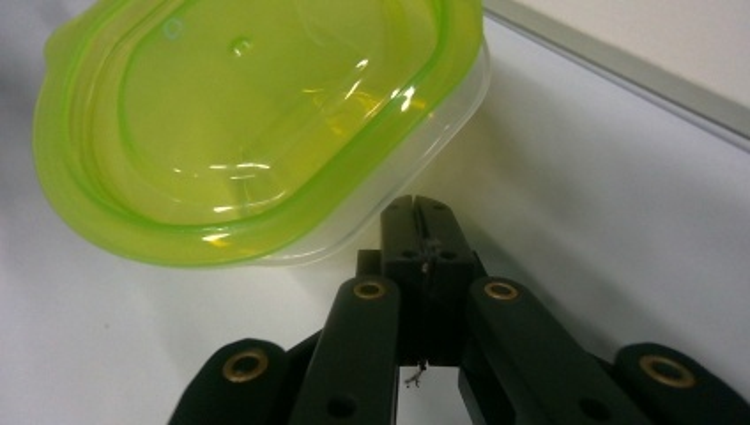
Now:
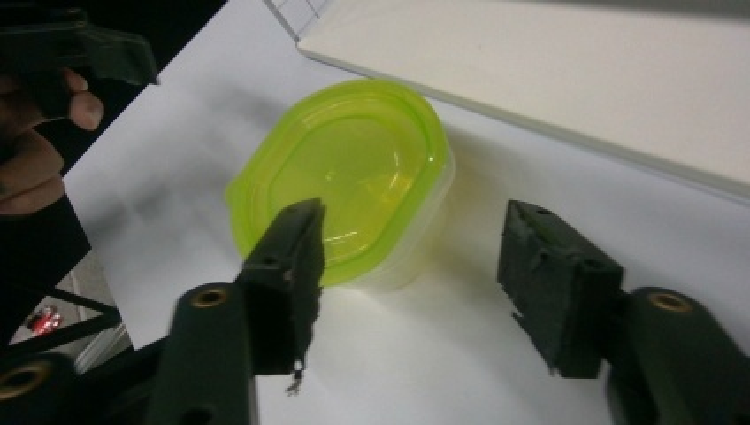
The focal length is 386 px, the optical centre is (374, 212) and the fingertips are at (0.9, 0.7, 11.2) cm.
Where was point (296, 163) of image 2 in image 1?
[190, 22]
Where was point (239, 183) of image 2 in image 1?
[80, 29]
